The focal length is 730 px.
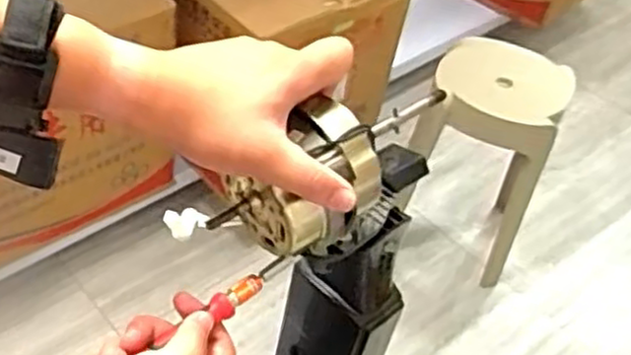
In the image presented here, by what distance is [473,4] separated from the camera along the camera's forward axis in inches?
96.67

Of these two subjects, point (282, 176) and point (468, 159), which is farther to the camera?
point (468, 159)

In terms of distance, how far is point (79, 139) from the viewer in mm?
1318

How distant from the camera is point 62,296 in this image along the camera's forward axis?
60.48 inches

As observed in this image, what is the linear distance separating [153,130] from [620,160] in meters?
2.069

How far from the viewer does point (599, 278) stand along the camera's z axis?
73.07 inches

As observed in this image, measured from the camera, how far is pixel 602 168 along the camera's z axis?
220.0 centimetres

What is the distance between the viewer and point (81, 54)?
1.200ft

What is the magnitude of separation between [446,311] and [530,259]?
27.9cm

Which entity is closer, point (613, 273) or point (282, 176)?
point (282, 176)

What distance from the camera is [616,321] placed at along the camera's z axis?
1.768 m

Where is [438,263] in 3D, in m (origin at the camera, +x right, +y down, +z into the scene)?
(0.284, 0.208, 1.800)

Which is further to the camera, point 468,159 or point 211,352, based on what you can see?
point 468,159

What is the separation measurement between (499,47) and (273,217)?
136.1 cm

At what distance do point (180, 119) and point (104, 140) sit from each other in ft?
3.474

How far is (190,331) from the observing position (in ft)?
1.269

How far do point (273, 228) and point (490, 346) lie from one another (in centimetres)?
134.4

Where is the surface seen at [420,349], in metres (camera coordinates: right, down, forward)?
(0.226, 0.380, 1.642)

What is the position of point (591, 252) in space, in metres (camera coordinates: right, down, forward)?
(0.656, 0.190, 1.911)

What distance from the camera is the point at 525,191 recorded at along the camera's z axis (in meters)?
1.574

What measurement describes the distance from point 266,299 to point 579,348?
0.696 meters
